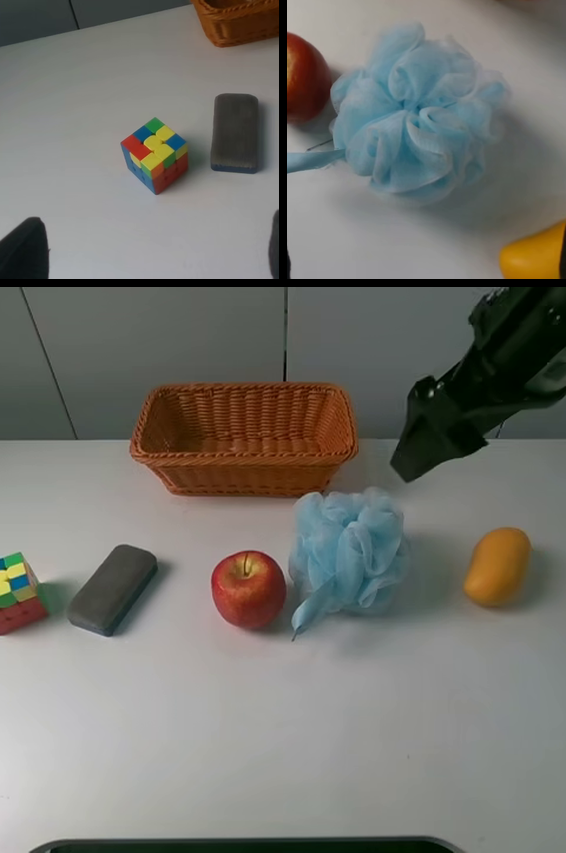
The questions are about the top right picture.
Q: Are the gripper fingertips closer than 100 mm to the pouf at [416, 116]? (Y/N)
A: N
